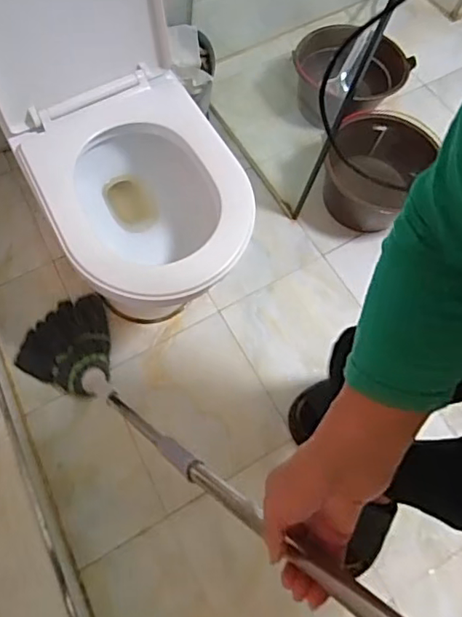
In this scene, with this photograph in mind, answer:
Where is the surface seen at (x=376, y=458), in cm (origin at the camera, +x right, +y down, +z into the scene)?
(11.1, 11.0, 50.9)

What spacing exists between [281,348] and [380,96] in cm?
65.5

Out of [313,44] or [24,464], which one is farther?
[313,44]

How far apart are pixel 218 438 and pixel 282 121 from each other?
2.693 feet

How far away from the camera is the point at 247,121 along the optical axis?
1453 millimetres

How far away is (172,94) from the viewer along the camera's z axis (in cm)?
100.4

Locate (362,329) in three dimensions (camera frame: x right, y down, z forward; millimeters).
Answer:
(98, 9, 461)

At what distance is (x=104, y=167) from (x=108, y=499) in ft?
2.166

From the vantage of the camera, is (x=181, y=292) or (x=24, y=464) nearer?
(x=181, y=292)

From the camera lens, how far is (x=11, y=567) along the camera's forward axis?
1.023 metres

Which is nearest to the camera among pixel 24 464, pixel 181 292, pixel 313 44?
pixel 181 292

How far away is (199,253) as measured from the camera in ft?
3.014

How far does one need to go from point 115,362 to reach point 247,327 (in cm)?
30.8

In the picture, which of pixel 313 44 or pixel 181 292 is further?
pixel 313 44

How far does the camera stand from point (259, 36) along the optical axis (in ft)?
4.907

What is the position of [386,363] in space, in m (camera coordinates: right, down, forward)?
(0.113, 0.033, 0.460)

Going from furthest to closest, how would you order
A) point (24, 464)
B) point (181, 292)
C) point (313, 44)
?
point (313, 44), point (24, 464), point (181, 292)

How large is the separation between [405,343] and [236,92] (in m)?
1.219

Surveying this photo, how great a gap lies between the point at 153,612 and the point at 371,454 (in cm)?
80.7

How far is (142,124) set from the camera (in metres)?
1.000

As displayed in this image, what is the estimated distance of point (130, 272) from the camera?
0.886 metres

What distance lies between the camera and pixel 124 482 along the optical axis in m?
1.193

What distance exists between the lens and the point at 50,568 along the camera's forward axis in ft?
3.505
